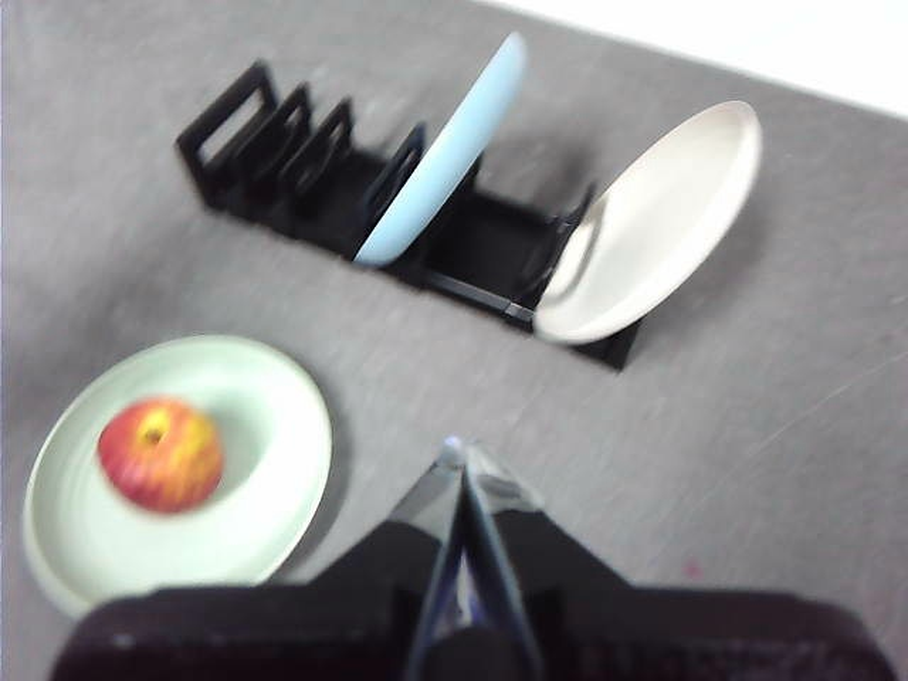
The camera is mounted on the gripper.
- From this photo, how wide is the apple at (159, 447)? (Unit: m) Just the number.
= 0.077
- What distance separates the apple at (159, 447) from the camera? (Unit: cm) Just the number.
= 39.7
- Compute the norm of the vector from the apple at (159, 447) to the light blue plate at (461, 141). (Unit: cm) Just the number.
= 26.6
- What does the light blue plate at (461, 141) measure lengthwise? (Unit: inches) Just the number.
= 7.2
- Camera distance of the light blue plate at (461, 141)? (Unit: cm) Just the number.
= 39.5
